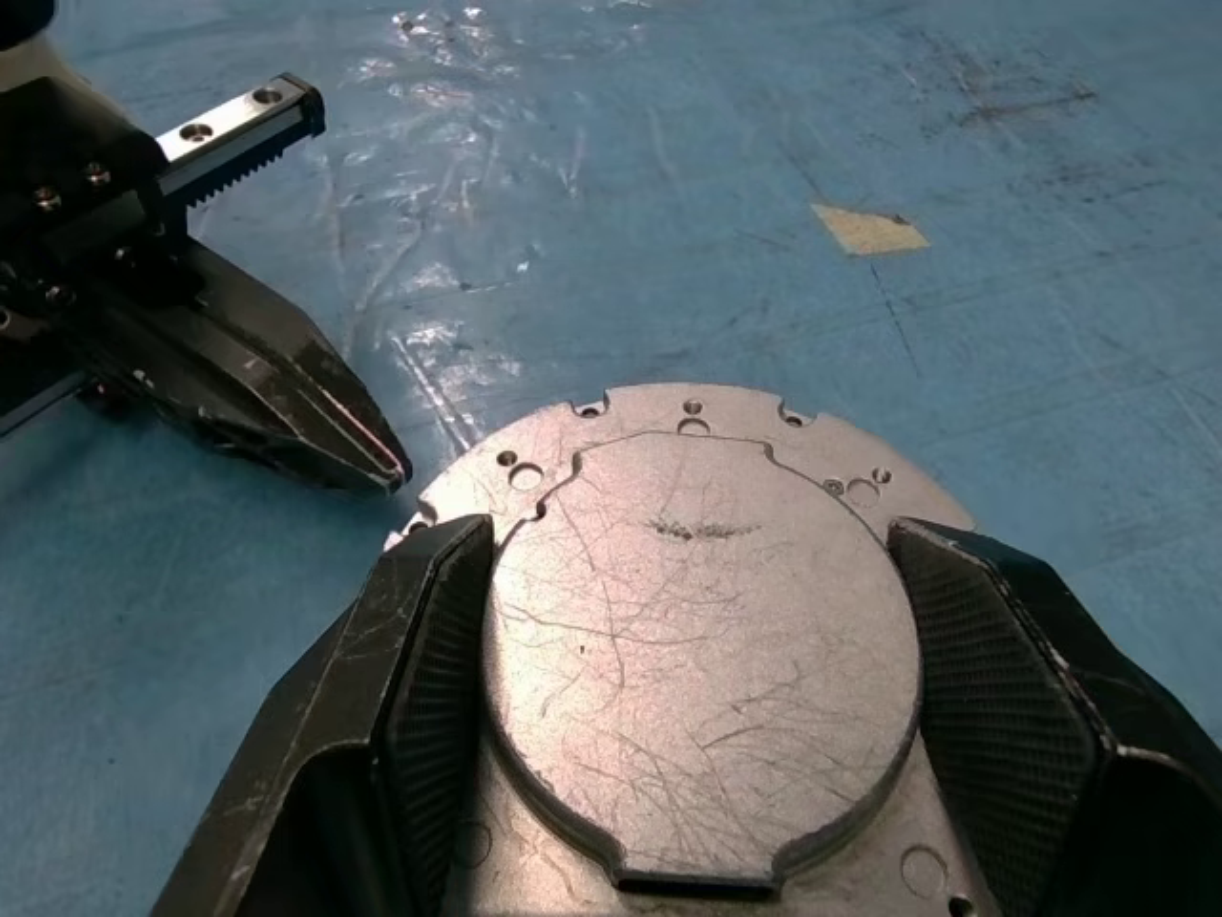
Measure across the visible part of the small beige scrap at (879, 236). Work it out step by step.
Real span ≈ 2.8 cm
Edge pixels: (828, 228), (929, 244)
Span in the image = sqrt((929 - 828)^2 + (244 - 228)^2) = 102 px
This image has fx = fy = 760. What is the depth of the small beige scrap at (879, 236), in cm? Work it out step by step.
Depth = focal length * real span / span in the image = 760 * 2.8 / 102 = 20.9 cm
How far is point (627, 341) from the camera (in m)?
0.191
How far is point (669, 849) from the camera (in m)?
0.070
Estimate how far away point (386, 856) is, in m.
0.065
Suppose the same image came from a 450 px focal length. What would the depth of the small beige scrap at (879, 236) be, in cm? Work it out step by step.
Depth = focal length * real span / span in the image = 450 * 2.8 / 102 = 12.4 cm
